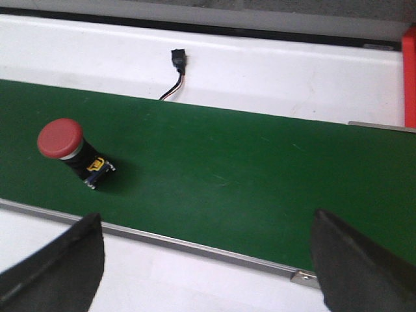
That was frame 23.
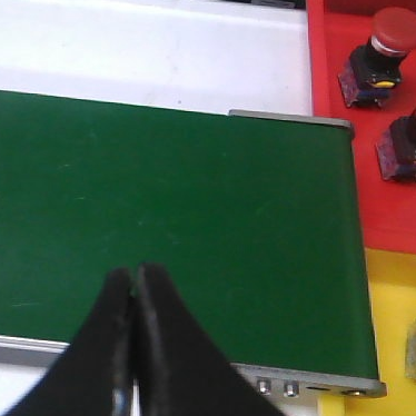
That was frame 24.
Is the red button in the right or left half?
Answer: right
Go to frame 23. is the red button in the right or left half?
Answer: left
